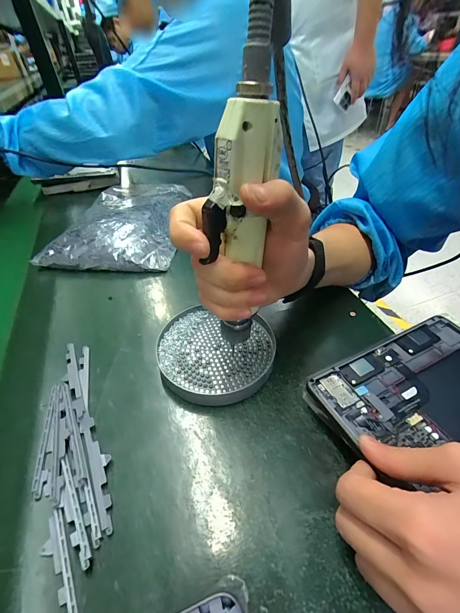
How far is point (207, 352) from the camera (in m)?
0.278
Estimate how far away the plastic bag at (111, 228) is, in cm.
49.8
